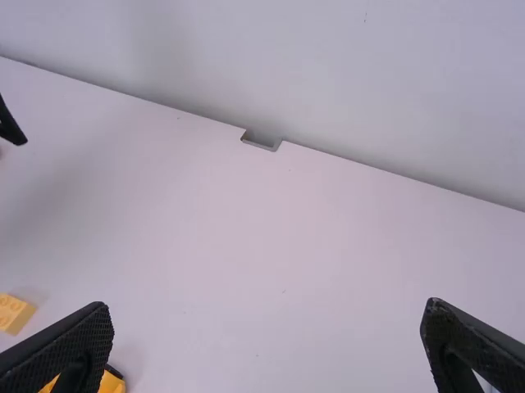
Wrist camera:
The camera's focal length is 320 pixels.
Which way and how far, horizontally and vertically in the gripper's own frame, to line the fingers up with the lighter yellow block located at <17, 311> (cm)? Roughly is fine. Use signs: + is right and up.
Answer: [-26, -18]
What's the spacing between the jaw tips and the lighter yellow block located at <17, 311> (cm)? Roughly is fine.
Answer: 37
